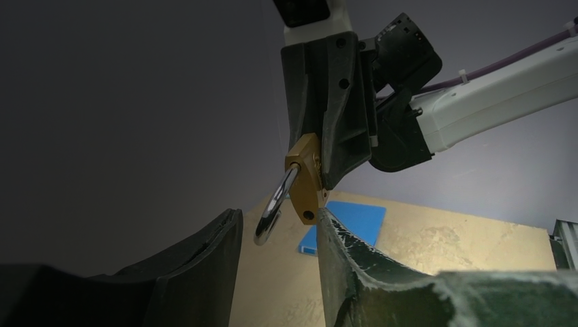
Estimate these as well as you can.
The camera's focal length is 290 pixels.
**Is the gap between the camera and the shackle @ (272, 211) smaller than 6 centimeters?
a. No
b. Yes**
a

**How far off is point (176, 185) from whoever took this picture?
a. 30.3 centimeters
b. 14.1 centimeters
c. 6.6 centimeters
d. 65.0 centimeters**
d

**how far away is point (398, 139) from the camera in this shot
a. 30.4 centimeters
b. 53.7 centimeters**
a

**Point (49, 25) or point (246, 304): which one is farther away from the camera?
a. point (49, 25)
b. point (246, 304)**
b

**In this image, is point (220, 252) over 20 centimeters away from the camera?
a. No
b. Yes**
a

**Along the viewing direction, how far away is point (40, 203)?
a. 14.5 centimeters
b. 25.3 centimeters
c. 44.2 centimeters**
c

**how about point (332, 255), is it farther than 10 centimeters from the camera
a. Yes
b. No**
b

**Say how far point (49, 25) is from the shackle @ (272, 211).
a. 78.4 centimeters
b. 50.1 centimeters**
b

